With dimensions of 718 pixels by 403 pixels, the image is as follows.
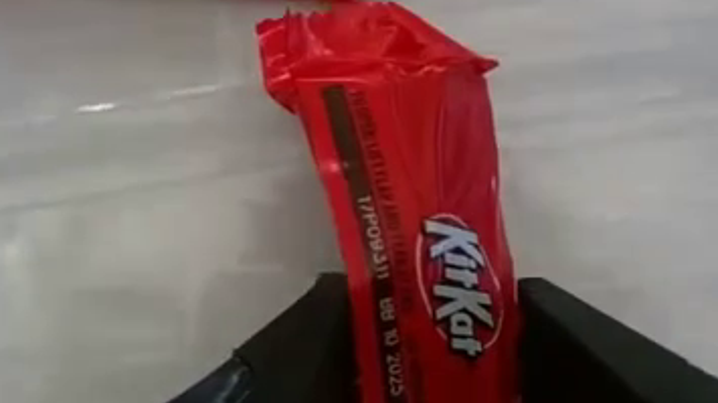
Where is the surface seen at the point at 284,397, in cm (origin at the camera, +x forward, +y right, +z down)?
(6.6, -0.8, 2.0)

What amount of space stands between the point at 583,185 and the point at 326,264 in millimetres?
49

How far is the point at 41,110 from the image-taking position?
11.7 centimetres

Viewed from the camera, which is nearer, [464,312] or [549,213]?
[464,312]

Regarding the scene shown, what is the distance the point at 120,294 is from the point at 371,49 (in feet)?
0.202

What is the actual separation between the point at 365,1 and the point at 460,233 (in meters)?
0.050

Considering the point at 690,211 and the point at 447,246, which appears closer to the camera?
the point at 447,246

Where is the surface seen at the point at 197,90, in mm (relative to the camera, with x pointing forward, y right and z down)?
(118, -29, -20)

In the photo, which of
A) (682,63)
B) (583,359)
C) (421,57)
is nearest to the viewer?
(583,359)

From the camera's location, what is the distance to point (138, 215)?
0.383 feet

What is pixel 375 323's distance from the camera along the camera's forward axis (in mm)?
90

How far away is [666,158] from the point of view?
120 millimetres

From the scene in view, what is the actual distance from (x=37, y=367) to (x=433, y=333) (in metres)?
0.072

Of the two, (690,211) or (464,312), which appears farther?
(690,211)

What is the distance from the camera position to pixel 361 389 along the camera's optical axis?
0.293ft

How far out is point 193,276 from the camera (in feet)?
0.382

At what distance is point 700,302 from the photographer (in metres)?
0.119

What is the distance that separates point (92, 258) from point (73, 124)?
0.080 ft

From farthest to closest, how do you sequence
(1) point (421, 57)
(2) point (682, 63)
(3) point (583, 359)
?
(2) point (682, 63) > (1) point (421, 57) > (3) point (583, 359)

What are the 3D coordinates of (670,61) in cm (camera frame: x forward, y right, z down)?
(12.1, 5.8, -2.6)

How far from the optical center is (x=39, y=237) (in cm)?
11.6

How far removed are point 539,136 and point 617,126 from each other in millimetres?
15

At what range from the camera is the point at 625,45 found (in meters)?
0.121
